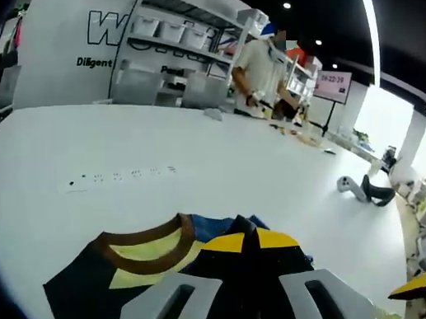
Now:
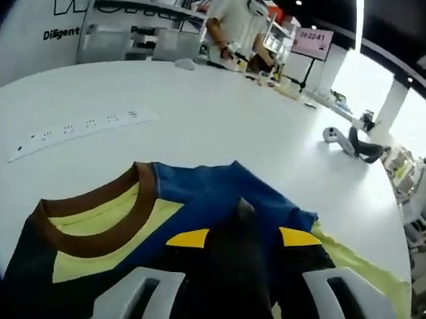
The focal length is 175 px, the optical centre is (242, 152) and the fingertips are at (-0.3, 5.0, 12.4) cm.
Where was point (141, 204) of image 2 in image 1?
[183, 243]
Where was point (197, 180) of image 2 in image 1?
[224, 228]
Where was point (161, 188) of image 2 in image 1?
[198, 233]
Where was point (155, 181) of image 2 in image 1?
[193, 228]
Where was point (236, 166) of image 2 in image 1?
[253, 219]
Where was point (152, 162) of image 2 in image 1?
[191, 214]
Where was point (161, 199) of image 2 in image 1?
[197, 241]
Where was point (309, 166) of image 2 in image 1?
[323, 215]
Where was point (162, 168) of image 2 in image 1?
[198, 218]
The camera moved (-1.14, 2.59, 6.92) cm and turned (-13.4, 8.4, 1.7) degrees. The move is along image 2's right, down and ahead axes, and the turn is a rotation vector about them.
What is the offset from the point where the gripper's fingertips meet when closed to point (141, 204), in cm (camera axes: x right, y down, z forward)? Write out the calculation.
In image 1: (183, 243)
Lens distortion: too large to triangulate
Depth ≈ 13.7 cm
Right of the camera ≈ -9.3 cm
Down from the camera ≈ 4.8 cm
Offset = (right, down, depth) − fingertips = (-9.3, 4.8, 13.7) − (-0.3, 5.0, 12.4) = (-9.0, -0.2, 1.3) cm
Between the fingers? no
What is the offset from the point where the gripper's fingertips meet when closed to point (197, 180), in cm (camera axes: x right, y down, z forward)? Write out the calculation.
In image 1: (224, 228)
Lens distortion: small
Without the rotation = (224, 228) rotated by (13.4, -8.4, -1.7) degrees = (201, 185)
Parallax in y = 185 − 180 = 5 px, too small to triangulate
Depth ≈ 19.2 cm
Right of the camera ≈ -5.1 cm
Down from the camera ≈ 3.2 cm
Offset = (right, down, depth) − fingertips = (-5.1, 3.2, 19.2) − (-0.3, 5.0, 12.4) = (-4.8, -1.8, 6.8) cm
Between the fingers? no
